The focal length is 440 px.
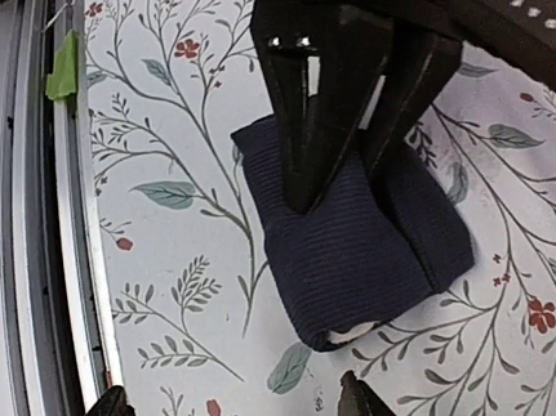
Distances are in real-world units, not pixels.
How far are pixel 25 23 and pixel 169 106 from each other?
0.17 m

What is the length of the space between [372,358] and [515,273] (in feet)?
0.24

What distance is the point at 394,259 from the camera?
0.16m

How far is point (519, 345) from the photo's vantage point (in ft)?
0.54

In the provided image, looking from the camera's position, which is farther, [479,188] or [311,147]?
[479,188]

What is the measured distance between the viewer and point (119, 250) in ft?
0.65

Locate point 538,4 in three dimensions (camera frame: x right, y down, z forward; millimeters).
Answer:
(55, -40, 73)

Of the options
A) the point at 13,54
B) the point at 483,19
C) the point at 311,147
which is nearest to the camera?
the point at 483,19

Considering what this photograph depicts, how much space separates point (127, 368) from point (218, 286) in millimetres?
56

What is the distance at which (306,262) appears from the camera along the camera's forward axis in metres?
0.15

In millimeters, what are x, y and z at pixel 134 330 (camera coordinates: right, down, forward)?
(-63, 55, 184)

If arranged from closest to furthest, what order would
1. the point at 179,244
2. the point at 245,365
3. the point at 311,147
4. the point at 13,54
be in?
the point at 311,147 → the point at 245,365 → the point at 179,244 → the point at 13,54

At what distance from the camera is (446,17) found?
133 mm

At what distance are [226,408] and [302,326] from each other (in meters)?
0.05

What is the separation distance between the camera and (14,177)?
221 mm

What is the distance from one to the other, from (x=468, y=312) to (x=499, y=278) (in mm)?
21

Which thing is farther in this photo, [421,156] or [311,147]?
[421,156]

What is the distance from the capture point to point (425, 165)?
0.20 m

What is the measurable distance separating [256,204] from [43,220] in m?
0.13

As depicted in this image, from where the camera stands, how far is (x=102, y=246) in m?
0.20

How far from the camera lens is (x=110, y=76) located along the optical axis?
242mm

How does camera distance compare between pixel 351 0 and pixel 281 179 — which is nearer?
pixel 351 0

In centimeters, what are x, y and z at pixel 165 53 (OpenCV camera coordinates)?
(-6.6, -9.2, 24.3)
